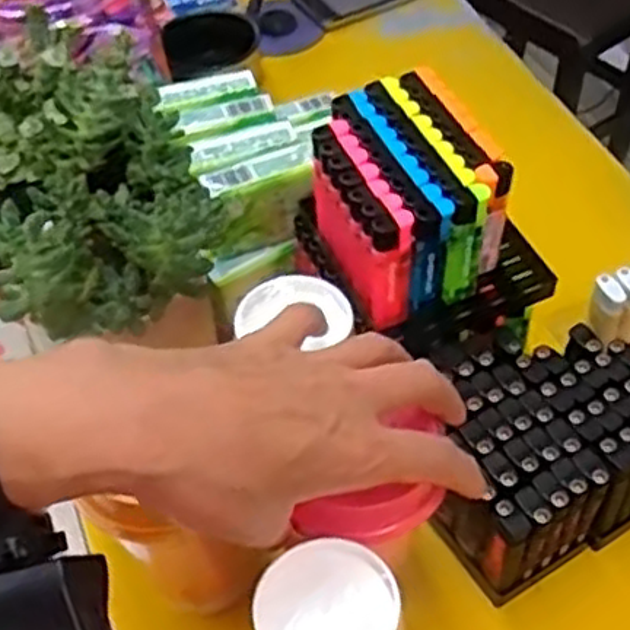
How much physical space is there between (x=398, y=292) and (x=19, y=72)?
10.24 inches

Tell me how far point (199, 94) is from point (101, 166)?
0.453ft

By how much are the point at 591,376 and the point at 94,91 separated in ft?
0.973

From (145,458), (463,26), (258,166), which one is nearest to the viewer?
(145,458)

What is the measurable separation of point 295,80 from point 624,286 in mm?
383

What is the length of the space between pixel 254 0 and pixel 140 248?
1.574 feet

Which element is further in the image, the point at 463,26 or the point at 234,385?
the point at 463,26

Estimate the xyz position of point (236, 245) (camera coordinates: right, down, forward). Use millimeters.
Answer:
(-48, -43, 569)

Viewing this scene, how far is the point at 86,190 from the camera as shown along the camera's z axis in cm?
47.2

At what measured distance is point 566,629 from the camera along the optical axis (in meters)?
0.465

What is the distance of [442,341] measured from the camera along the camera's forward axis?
0.495 metres

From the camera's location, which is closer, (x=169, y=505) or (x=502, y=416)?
(x=169, y=505)

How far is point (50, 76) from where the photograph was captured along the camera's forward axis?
21.10 inches

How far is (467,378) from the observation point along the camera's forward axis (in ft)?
1.553

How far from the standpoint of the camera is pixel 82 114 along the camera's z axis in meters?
0.476

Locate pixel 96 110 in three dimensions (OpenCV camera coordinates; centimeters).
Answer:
(-11.1, -10.5, 47.7)

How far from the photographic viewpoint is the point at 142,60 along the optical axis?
2.167 ft

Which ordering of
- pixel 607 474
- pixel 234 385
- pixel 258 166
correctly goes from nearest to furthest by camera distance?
pixel 234 385, pixel 607 474, pixel 258 166

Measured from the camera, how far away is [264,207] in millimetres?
555

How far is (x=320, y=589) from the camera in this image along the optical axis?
0.344 m

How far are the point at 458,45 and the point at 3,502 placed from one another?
649 mm

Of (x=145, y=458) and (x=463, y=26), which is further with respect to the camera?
(x=463, y=26)

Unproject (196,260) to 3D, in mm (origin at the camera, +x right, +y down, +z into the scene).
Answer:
(-56, -26, 436)
